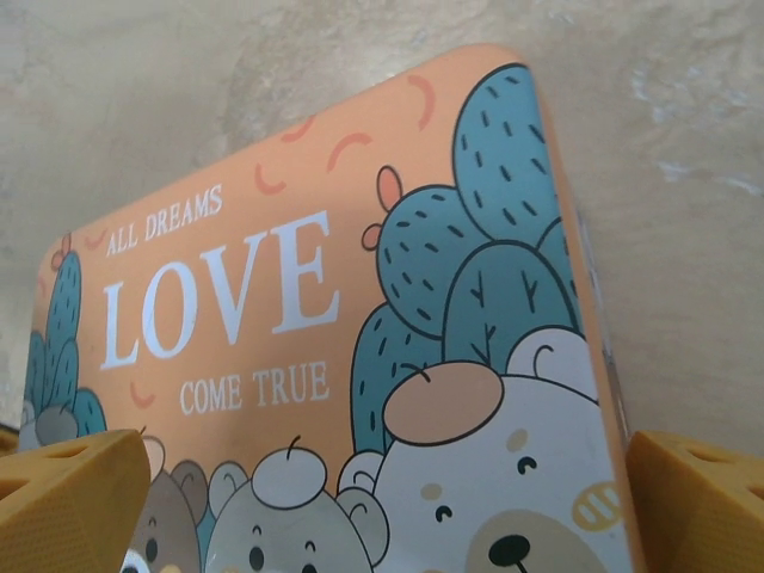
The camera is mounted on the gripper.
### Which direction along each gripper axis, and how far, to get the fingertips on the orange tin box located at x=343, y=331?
left 0.008m / up 0.024m / forward 0.007m

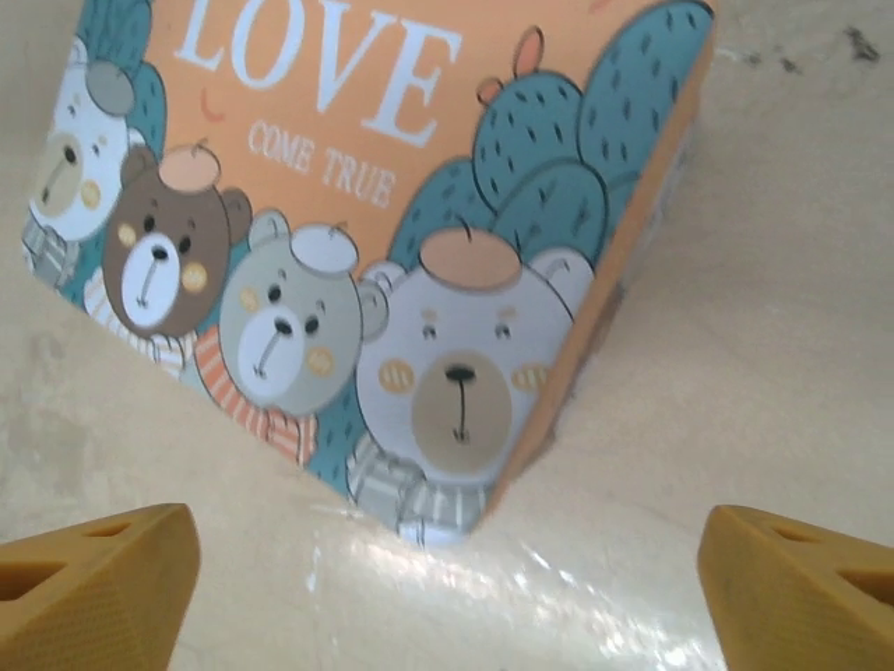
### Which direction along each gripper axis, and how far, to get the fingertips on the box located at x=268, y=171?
left 0.045m / up 0.047m / forward 0.070m

